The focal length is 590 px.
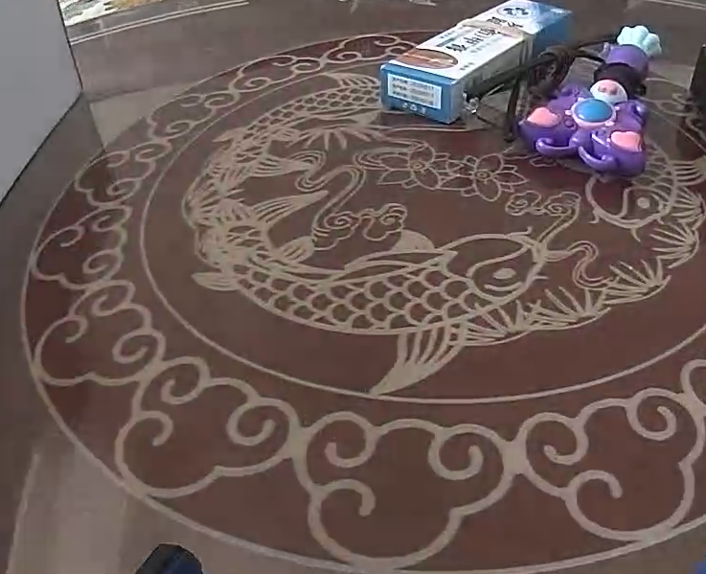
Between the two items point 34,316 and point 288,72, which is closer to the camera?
point 34,316

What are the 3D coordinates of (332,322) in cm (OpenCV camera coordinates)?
(-0.6, 1.1, 18.6)

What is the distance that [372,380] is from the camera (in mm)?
168

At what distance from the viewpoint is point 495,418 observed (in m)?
0.155

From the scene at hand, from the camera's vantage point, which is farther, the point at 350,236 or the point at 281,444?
the point at 350,236

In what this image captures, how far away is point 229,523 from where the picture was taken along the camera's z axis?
141 millimetres

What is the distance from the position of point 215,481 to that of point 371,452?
4.3 centimetres

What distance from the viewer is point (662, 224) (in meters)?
0.209

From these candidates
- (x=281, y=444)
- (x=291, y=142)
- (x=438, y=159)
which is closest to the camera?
(x=281, y=444)

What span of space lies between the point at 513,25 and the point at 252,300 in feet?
0.731

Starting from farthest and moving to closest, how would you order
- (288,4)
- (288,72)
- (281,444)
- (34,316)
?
(288,4) > (288,72) > (34,316) > (281,444)

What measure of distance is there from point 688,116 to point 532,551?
255 mm

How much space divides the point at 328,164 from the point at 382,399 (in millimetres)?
123

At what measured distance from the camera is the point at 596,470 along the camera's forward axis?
0.140m

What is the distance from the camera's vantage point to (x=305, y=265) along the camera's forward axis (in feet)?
0.678

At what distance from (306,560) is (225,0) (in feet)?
1.549

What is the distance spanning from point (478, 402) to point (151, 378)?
101 mm

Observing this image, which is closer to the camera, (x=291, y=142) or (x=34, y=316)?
(x=34, y=316)

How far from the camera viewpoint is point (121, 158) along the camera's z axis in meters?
0.282

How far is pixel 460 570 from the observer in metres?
0.126

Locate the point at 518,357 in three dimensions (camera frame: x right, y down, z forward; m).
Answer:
(0.049, 0.021, 0.169)

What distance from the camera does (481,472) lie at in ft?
0.473

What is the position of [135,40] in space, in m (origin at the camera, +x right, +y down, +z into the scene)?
(-0.178, -0.201, 0.423)
